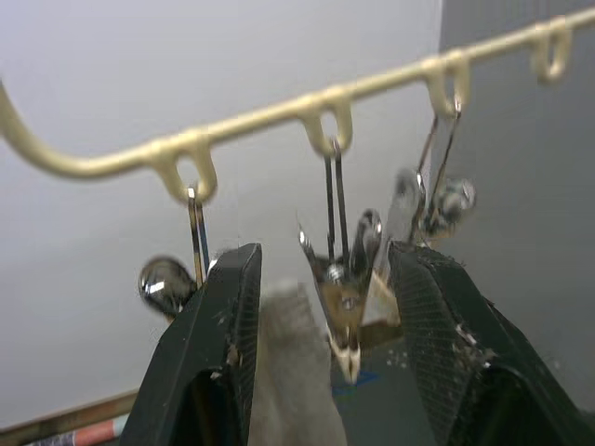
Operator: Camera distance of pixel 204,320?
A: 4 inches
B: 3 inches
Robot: B
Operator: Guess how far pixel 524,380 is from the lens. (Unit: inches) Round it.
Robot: 2 inches
